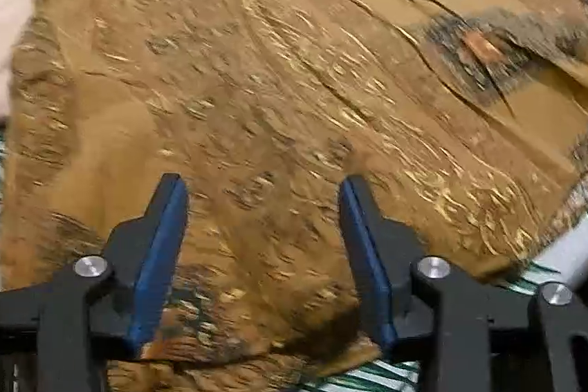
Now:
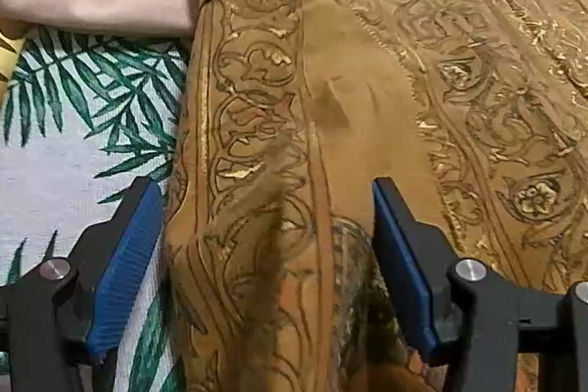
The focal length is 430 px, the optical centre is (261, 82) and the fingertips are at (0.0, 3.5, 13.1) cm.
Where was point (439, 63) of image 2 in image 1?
[188, 102]
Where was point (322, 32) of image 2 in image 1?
[93, 101]
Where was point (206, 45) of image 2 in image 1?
[13, 127]
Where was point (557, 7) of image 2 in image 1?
[336, 20]
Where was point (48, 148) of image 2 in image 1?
out of view
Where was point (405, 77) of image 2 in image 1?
[150, 120]
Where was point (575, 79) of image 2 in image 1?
[329, 83]
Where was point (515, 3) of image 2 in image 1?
[284, 30]
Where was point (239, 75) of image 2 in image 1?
[32, 143]
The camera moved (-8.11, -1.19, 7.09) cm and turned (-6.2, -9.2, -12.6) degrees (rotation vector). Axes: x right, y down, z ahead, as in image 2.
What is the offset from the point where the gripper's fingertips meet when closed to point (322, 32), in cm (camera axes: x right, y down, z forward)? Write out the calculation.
In image 1: (93, 101)
Lens distortion: too large to triangulate
Depth by eye ≈ 15.0 cm
Right of the camera = (x - centre x) * depth / focal length = (322 - 261) * 15.0 / 430 = 2.1 cm
Down from the camera = (y - centre y) * depth / focal length = (32 - 82) * 15.0 / 430 = -1.7 cm
Offset = (right, down, depth) - fingertips = (2.1, -1.7, 15.0) - (0.0, 3.5, 13.1) = (2.1, -5.2, 1.9) cm
Between the fingers? no
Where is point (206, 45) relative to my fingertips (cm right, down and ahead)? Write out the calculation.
In image 1: (13, 127)
Lens distortion: too large to triangulate
Depth by eye ≈ 15.0 cm
Right of the camera = (x - centre x) * depth / focal length = (206 - 261) * 15.0 / 430 = -1.9 cm
Down from the camera = (y - centre y) * depth / focal length = (45 - 82) * 15.0 / 430 = -1.3 cm
Offset = (right, down, depth) - fingertips = (-1.9, -1.3, 15.0) - (0.0, 3.5, 13.1) = (-1.9, -4.8, 1.9) cm
Between the fingers? no
